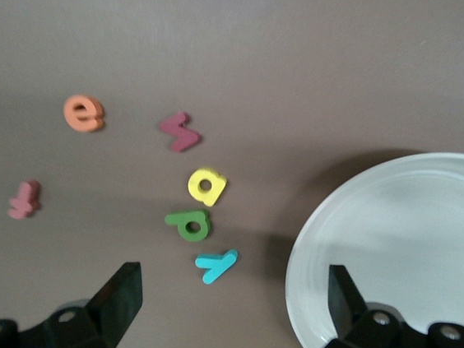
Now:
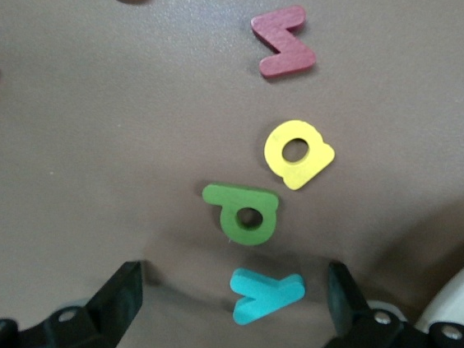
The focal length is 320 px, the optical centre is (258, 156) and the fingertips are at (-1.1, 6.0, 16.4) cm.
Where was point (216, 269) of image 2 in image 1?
[186, 257]
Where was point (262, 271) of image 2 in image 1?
[211, 252]
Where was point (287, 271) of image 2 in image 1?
[224, 249]
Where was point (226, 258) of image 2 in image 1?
[189, 250]
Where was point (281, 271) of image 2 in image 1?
[221, 249]
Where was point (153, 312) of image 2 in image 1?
[155, 288]
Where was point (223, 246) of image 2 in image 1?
[185, 244]
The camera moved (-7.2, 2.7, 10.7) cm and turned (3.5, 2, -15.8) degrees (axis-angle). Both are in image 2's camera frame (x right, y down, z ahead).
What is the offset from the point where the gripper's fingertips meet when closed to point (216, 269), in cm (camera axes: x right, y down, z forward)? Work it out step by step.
Match in image 1: (186, 257)
Lens distortion: small
Without the rotation = (186, 257) rotated by (-3.5, -2, 15.8) degrees = (144, 254)
Shift in x = 144 - 216 = -72 px
Pixels from centre = 144 - 258 = -114 px
Depth = (focal length · move right - pixels from centre · move ahead) / shift = (320 · (-7.2) - (-114) · 10.7) / (-72) = (-2304 - (-1219.8)) / (-72) = -1084.2 / (-72) = 15.1 cm
Right of the camera = (x - centre x) · depth / focal length = (216 - 258) · 15.1 / 320 = -2.0 cm
Down from the camera = (y - centre y) · depth / focal length = (269 - 156) · 15.1 / 320 = 5.3 cm
From the fingertips = (right, down, depth) - fingertips = (-2.0, 5.3, 15.1) - (-1.1, 6.0, 16.4) = (-0.9, -0.7, -1.3) cm
Is that point where the fingertips would close? yes
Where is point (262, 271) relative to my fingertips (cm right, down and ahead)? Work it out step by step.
Match in image 1: (211, 252)
Lens distortion: small
Without the rotation = (211, 252) rotated by (-3.5, -2, 15.8) degrees = (171, 256)
Shift in x = 171 - 262 = -91 px
Pixels from centre = 171 - 258 = -87 px
Depth = (focal length · move right - pixels from centre · move ahead) / shift = (320 · (-7.2) - (-87) · 10.7) / (-91) = (-2304 - (-930.9)) / (-91) = -1373.1 / (-91) = 15.1 cm
Right of the camera = (x - centre x) · depth / focal length = (262 - 258) · 15.1 / 320 = 0.2 cm
Down from the camera = (y - centre y) · depth / focal length = (271 - 156) · 15.1 / 320 = 5.4 cm
From the fingertips = (right, down, depth) - fingertips = (0.2, 5.4, 15.1) - (-1.1, 6.0, 16.4) = (1.3, -0.6, -1.3) cm
Is that point where the fingertips would close? yes
